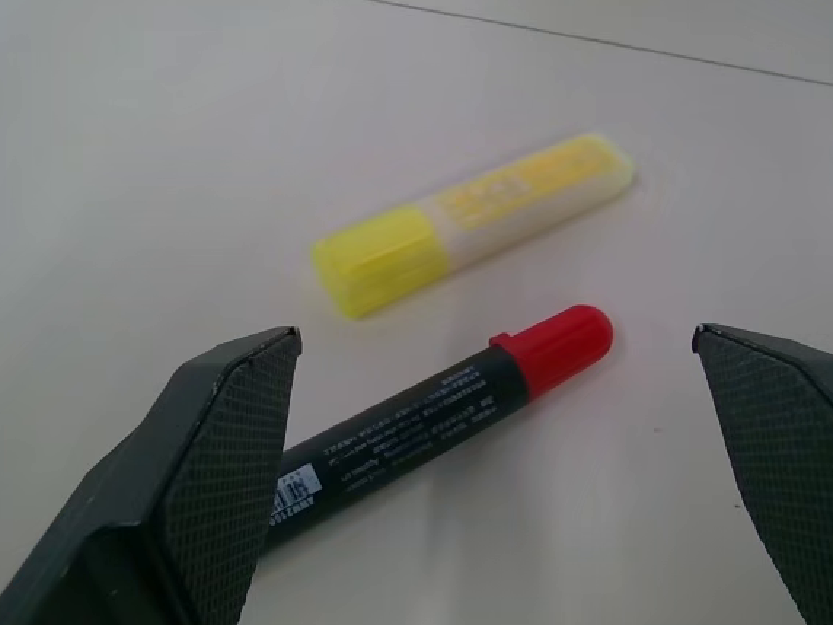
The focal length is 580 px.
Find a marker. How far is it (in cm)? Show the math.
Position in the image: (440, 404)
Edges: (409, 389), (445, 452)
Span in pixels = √((445 − 409)² + (452 − 389)²) = 73 px
True span ≈ 1.7 cm
Depth = focal length × true span / span in pixels = 580 × 1.7 / 73 = 13.5 cm
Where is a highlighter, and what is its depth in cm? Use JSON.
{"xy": [471, 222], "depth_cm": 17.3}
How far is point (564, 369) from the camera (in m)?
0.146
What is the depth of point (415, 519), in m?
0.138
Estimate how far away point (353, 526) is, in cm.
13.7
